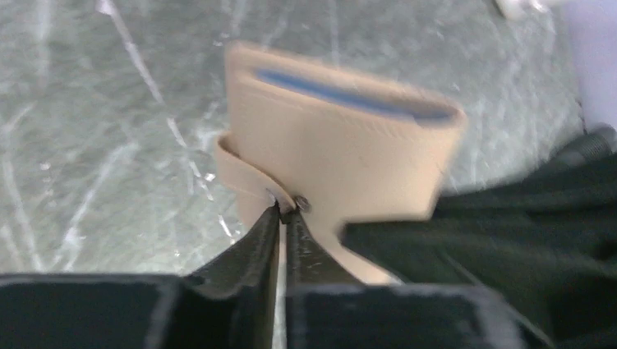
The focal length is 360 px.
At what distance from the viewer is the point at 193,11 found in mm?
306

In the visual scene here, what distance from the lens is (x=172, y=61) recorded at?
11.89 inches

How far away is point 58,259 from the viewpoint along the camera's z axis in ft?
0.907

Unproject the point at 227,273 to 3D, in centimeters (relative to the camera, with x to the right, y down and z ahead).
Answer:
(-1.8, 2.2, 8.0)

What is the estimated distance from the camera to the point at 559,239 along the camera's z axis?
0.352 feet

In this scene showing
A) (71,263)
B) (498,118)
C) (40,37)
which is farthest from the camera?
(498,118)

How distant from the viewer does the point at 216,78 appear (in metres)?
0.321

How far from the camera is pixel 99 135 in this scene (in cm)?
28.2

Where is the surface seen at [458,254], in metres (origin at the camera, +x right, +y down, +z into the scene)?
(0.052, 0.028, 0.124)

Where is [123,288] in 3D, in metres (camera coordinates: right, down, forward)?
(-0.017, 0.011, 0.033)

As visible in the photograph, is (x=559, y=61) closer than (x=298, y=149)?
No

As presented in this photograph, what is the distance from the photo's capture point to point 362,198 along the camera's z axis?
128 millimetres

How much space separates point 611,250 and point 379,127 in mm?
72

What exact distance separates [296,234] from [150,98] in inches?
9.58

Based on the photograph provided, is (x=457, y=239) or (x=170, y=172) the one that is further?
(x=170, y=172)

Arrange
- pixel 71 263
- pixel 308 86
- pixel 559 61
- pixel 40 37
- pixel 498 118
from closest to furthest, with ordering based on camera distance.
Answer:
1. pixel 308 86
2. pixel 40 37
3. pixel 71 263
4. pixel 498 118
5. pixel 559 61

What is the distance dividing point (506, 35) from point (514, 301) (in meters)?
0.491

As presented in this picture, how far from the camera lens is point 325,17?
0.367 meters

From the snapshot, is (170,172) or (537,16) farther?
(537,16)

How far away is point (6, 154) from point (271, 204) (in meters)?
0.236

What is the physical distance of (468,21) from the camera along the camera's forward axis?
46.4 centimetres

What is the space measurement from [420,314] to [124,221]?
31.4cm

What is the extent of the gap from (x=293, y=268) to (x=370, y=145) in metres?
0.047
